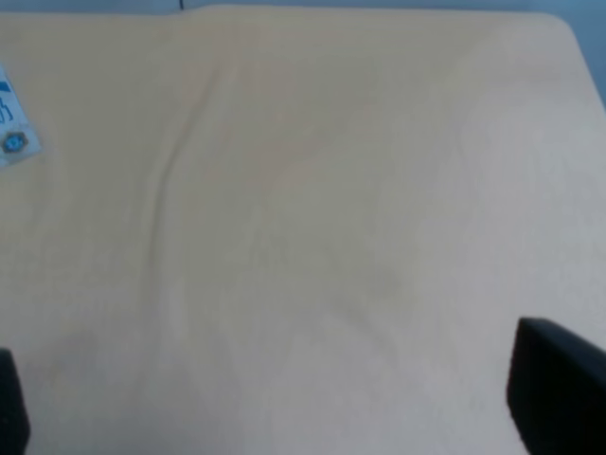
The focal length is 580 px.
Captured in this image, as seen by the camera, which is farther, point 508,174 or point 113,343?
point 508,174

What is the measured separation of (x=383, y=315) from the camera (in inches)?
16.49

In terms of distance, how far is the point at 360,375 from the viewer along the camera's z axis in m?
0.393

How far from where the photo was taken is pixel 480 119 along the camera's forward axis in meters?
0.535

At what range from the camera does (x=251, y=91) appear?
54.8cm

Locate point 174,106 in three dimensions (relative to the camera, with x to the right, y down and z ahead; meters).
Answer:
(-0.122, -0.122, 0.534)

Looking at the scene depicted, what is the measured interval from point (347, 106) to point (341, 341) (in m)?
0.236

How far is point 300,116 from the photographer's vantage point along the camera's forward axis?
0.532 metres

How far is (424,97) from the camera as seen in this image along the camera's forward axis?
55.0cm

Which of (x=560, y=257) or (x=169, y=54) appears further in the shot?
(x=169, y=54)

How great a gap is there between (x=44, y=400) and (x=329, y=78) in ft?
1.212

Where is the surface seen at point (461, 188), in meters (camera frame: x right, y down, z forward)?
(0.128, -0.043, 0.489)

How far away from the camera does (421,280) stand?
17.20 inches

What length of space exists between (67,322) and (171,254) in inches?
3.40

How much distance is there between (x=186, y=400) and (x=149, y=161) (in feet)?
0.700

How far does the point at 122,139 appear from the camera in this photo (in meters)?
0.509

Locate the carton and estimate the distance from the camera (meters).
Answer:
(11, 124), 0.467 meters
